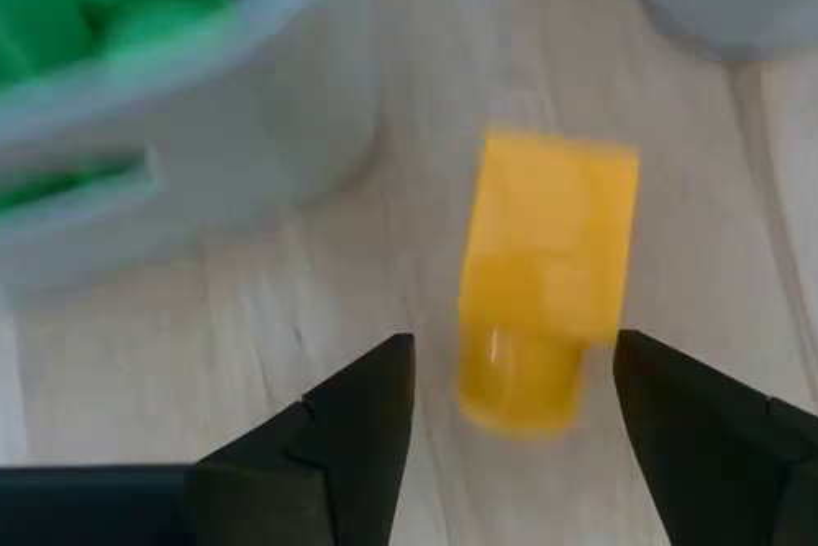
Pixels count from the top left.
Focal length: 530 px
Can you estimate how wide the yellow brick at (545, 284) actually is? 3.0 cm
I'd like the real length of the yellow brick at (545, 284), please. 5.6 cm end to end.
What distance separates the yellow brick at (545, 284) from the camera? About 9.6 cm.
